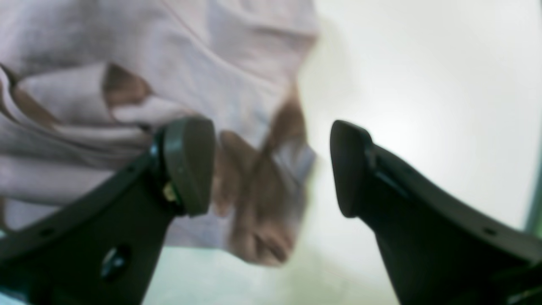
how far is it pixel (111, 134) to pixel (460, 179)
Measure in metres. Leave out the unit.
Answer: 0.195
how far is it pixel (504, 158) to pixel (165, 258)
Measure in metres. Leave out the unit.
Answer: 0.219
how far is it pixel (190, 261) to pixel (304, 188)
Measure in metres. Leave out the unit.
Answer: 0.092
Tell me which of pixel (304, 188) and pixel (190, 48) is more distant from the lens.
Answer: pixel (304, 188)
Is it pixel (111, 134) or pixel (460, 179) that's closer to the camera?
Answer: pixel (111, 134)
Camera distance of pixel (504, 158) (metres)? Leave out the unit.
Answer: 0.136
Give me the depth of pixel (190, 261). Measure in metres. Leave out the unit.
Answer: 0.153
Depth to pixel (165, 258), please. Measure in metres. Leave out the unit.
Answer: 0.152
